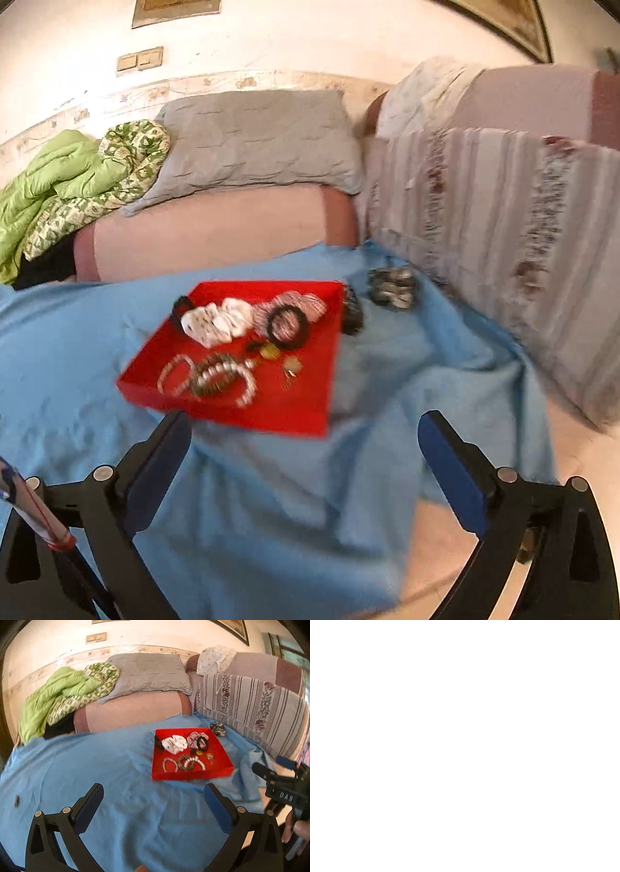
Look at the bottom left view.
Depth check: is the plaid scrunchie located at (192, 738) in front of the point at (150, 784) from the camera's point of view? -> no
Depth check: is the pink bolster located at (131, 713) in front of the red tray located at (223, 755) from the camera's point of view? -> no
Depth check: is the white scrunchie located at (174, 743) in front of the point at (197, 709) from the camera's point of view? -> yes
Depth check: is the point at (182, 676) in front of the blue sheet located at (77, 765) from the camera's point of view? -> no
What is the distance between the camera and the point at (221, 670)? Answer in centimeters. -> 55.2 cm
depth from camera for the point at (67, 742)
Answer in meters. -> 0.515 m
